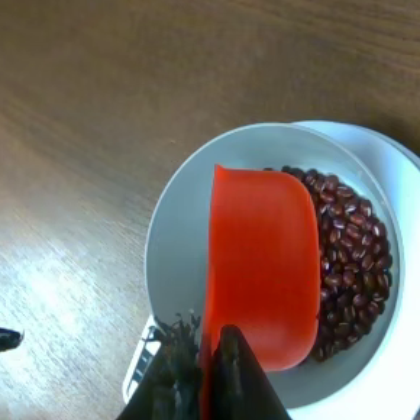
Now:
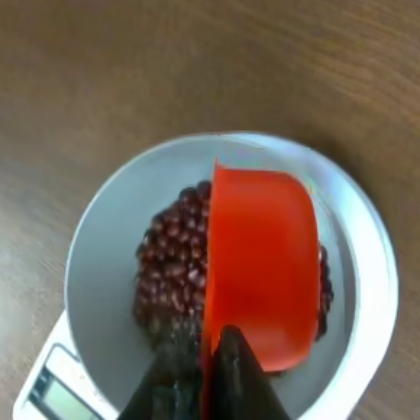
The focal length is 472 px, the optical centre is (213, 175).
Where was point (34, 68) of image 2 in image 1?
[124, 88]
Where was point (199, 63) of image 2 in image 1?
[263, 62]
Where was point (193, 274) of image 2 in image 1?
hidden
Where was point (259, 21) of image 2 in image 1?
[317, 13]
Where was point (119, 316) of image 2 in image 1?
[196, 296]
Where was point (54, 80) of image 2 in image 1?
[140, 96]
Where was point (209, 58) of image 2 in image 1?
[272, 56]
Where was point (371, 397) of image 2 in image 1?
out of view
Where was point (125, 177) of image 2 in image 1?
[189, 170]
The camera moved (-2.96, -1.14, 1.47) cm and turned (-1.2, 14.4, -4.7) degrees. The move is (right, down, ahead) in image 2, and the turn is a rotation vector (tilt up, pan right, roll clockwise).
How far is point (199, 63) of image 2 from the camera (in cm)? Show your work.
Match in image 1: (263, 62)
Lens distortion: small
Without the rotation = (263, 62) rotated by (1.2, -14.4, 4.7) degrees = (153, 51)
Parallax in x = 153 - 199 = -46 px
Pixels from centre = 153 - 213 = -60 px
Depth = (focal length * move right - pixels from centre * move ahead) / parallax = (472 * (-2.96) - (-60) * 1.47) / (-46) = (-1397.12 - (-88.2)) / (-46) = -1308.92 / (-46) = 28.5 cm
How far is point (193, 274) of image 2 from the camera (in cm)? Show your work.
Match in image 1: hidden, so can't triangulate
Estimated depth: about 21.8 cm
